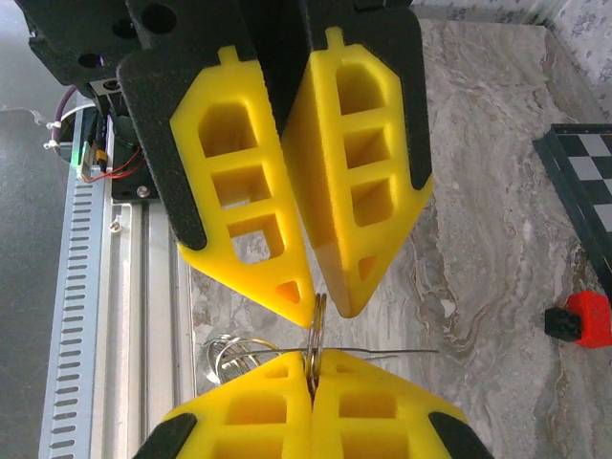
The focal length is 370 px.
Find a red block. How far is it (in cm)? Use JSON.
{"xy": [589, 305], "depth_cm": 44.1}
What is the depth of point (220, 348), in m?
0.378
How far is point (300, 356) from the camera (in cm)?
8.8
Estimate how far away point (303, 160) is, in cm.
9.8
